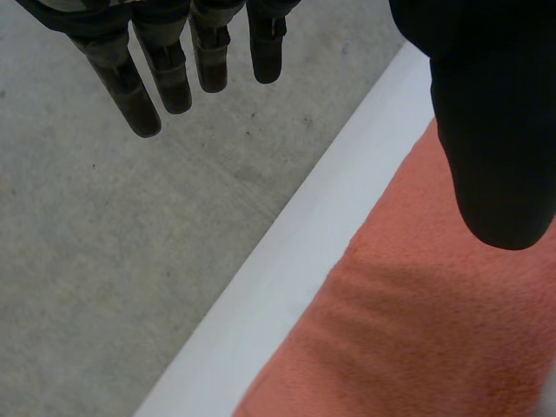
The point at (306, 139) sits 732 mm from the camera.
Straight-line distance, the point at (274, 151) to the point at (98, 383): 523 mm.
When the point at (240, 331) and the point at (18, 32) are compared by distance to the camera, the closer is the point at (240, 331).
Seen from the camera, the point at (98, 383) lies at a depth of 562 mm.
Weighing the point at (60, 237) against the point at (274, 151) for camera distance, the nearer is the point at (60, 237).
